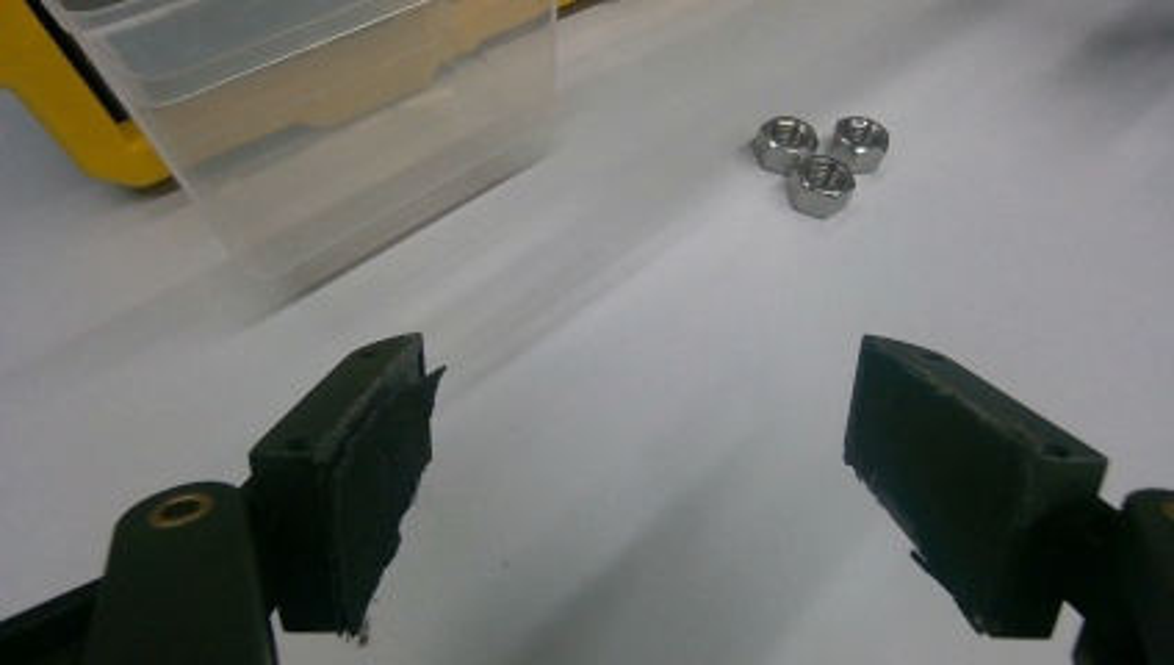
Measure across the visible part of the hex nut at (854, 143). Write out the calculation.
Physical size ≈ 2.1 cm
Edge pixels: (835, 137), (885, 154)
Size in the image = √((885 − 835)² + (154 − 137)²) = 53 px
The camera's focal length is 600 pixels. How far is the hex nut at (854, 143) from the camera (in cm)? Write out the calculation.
Distance = focal length × physical size / size in the image = 600 × 2.1 / 53 = 23.8 cm
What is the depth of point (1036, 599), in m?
0.071
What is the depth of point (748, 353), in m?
0.198
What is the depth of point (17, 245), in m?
0.213
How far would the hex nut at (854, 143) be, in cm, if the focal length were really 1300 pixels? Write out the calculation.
Distance = focal length × physical size / size in the image = 1300 × 2.1 / 53 = 51.5 cm
